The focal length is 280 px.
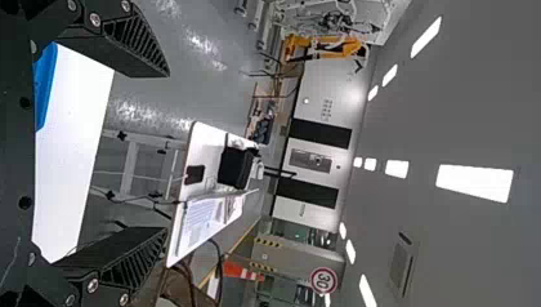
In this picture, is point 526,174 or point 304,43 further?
point 304,43

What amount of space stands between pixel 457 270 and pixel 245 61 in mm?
3359

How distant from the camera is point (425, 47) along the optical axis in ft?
16.511

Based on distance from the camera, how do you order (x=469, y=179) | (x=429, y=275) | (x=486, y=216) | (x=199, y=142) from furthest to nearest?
(x=429, y=275), (x=469, y=179), (x=486, y=216), (x=199, y=142)

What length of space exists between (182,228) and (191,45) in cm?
169.0

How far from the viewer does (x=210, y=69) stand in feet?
9.027

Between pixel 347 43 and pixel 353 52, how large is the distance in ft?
0.760

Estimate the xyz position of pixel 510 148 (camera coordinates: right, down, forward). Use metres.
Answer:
(1.946, -0.037, 2.244)

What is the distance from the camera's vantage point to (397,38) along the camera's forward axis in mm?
7594

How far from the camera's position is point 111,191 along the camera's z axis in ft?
4.014

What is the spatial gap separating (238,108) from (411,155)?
2863 millimetres

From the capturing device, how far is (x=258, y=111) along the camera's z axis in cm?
495.3

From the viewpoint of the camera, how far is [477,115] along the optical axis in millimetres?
2859

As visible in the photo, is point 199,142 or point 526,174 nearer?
point 199,142

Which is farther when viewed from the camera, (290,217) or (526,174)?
(290,217)

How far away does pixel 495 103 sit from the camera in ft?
8.505

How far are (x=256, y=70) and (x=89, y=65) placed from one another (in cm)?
414.3

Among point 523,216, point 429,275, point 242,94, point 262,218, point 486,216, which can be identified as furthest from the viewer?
point 262,218

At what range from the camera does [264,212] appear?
9.999m

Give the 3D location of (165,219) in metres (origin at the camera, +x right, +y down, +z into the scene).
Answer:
(-0.941, 0.595, 2.490)

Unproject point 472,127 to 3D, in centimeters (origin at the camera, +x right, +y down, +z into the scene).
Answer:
(211.0, -27.7, 290.0)

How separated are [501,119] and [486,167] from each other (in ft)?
1.446

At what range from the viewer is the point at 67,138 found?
46.8cm
